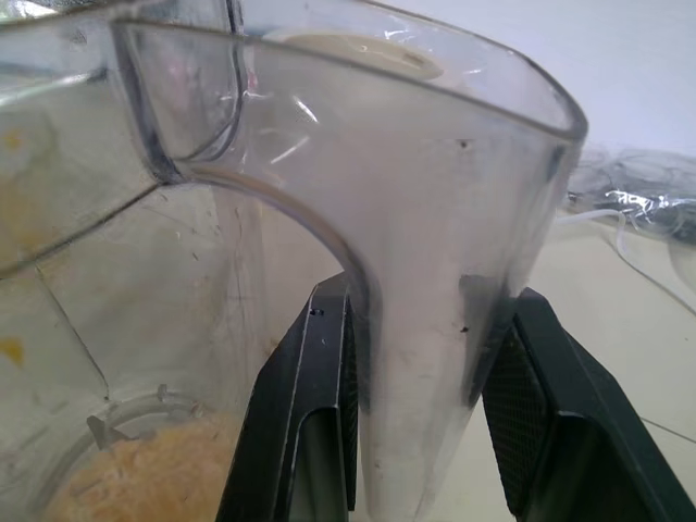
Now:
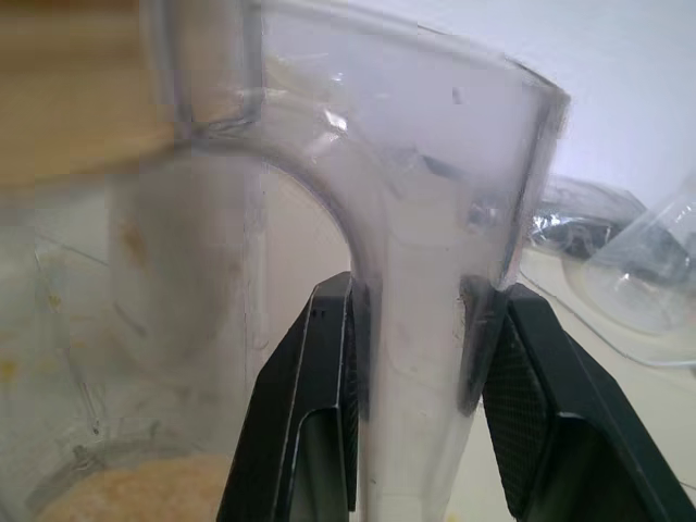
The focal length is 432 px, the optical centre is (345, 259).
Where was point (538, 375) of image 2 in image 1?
on the gripper
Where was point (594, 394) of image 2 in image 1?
on the gripper
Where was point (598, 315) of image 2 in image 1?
out of view
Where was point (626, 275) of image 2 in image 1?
out of view
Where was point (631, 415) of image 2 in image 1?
on the gripper
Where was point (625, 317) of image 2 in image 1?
out of view
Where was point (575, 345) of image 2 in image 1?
on the gripper
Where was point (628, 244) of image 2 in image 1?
out of view
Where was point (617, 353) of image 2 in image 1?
out of view
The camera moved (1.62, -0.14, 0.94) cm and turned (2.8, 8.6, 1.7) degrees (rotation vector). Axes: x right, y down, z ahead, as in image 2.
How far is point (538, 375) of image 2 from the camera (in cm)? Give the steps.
Same point in image 1: it moves with the camera, so can't triangulate
Depth ~ 6.2 cm
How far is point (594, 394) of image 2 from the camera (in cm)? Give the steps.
Same point in image 1: it moves with the camera, so can't triangulate
Depth ~ 6.2 cm
